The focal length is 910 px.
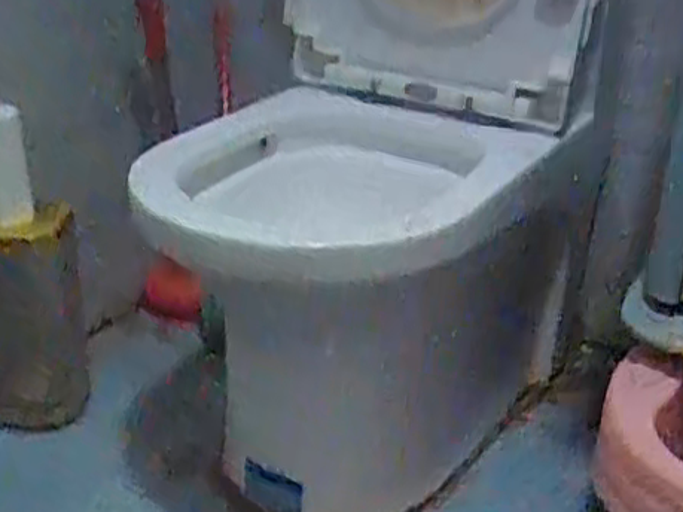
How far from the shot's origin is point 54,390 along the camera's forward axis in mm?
1106

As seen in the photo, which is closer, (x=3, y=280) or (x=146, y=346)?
(x=3, y=280)

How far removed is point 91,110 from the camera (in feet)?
3.844

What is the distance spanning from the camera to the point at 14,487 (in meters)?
0.998

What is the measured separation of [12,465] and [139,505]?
5.84 inches

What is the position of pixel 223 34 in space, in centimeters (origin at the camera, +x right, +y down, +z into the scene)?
(-16.3, -30.7, 126.2)

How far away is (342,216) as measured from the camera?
1.196 metres

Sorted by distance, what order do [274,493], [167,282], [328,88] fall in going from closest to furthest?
[274,493]
[328,88]
[167,282]

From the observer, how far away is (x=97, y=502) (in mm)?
1033

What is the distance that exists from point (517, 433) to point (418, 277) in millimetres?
356

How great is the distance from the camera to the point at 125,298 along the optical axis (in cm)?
131.6

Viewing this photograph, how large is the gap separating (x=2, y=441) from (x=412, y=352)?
0.504 meters

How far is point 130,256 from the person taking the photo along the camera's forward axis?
49.47 inches

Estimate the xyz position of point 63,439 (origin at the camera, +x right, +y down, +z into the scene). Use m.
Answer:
(-0.335, 0.221, 1.094)

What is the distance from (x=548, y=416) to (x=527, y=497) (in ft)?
0.386

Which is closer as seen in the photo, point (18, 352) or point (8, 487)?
point (8, 487)

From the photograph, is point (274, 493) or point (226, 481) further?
point (226, 481)

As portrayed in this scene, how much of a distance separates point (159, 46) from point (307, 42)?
0.194 m

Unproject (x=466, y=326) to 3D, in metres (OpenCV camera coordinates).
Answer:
(0.125, 0.071, 0.907)

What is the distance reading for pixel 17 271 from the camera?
1.080 m

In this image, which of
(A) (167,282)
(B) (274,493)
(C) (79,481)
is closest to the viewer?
(B) (274,493)

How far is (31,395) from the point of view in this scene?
1.094m

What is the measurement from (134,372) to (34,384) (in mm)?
149
